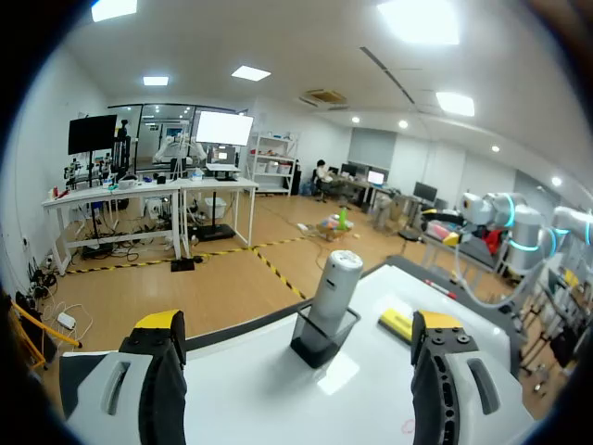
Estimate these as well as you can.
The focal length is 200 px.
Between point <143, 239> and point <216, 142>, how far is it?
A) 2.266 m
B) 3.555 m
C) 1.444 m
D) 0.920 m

C

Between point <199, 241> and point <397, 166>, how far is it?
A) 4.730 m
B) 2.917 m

A

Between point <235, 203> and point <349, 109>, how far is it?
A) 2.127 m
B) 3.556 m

B

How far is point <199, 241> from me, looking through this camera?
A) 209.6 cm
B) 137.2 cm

A

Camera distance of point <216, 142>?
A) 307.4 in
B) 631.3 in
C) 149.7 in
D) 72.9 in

D

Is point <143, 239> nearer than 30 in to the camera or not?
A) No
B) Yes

A

